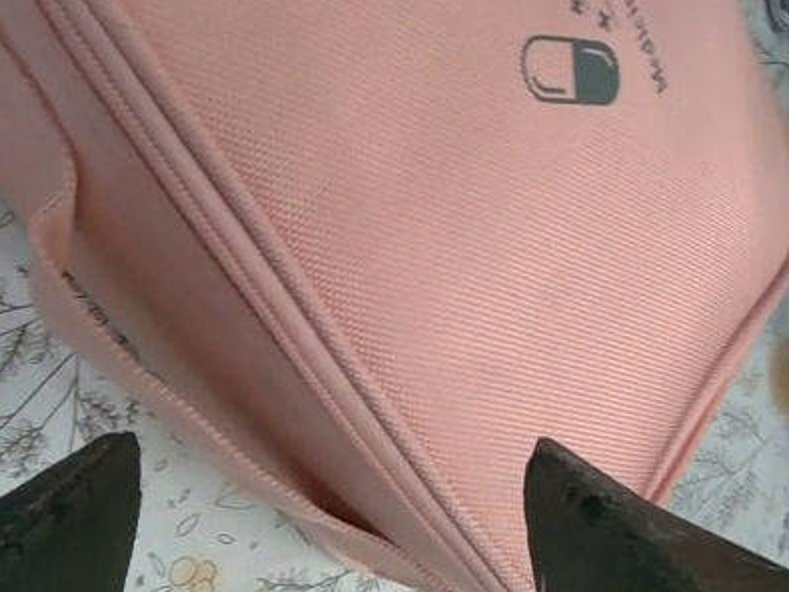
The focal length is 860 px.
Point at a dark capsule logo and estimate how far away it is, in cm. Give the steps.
Pixel: (572, 77)
Edge pixels: (570, 39), (570, 103)
Size in pixels = 103 − 39 = 64 px
Physical size ≈ 1.7 cm
Depth = focal length × physical size / size in pixels = 860 × 1.7 / 64 = 22.8 cm
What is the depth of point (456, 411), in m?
0.19
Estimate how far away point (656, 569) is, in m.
0.09
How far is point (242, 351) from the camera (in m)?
0.18
